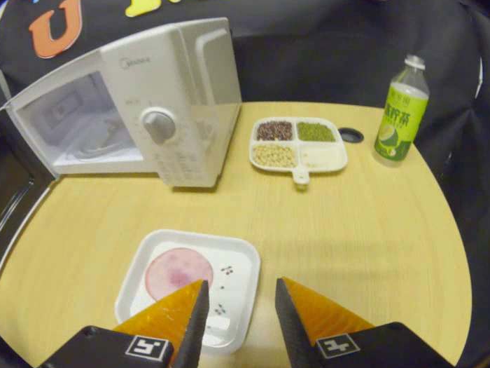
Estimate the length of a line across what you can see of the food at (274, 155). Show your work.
Physical size ≈ 6.6 cm
Edge pixels: (253, 155), (294, 155)
Size in pixels = 294 − 253 = 41 px
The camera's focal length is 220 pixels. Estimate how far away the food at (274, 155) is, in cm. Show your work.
Distance = focal length × physical size ÷ size in pixels = 220 × 6.6 ÷ 41 = 35.4 cm
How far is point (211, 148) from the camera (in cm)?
29.4
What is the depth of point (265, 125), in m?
0.41
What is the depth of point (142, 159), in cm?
33.3
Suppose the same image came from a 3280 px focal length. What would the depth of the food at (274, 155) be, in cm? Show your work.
Distance = focal length × physical size ÷ size in pixels = 3280 × 6.6 ÷ 41 = 528.0 cm
